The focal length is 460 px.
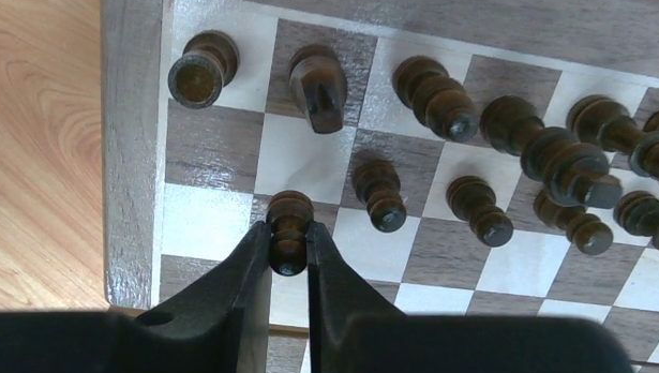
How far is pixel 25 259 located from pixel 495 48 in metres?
0.21

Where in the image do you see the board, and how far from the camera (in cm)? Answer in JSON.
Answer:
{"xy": [130, 131], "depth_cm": 14.6}

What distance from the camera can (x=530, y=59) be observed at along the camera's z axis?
0.15 m

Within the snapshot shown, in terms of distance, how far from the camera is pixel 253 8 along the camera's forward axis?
13.2 centimetres

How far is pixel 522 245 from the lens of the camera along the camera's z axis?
0.18 m

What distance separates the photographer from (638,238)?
18.2cm

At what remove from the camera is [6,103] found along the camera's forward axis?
0.16 m

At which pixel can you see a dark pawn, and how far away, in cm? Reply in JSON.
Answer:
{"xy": [289, 214], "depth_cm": 14.4}

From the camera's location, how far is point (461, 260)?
181 mm

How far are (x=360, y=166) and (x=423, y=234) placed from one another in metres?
0.04

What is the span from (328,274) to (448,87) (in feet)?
0.19

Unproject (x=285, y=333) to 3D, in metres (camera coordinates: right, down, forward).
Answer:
(-0.018, 0.061, 0.191)

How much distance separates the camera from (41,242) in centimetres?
19.3

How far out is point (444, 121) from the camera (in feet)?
0.37

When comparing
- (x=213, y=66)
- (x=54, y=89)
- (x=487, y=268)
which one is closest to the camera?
(x=213, y=66)

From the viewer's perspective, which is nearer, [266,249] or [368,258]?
[266,249]

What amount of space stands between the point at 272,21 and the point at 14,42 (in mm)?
96

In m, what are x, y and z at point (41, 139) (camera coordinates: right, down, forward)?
(-0.111, -0.018, 0.172)

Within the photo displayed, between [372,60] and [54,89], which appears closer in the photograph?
[372,60]
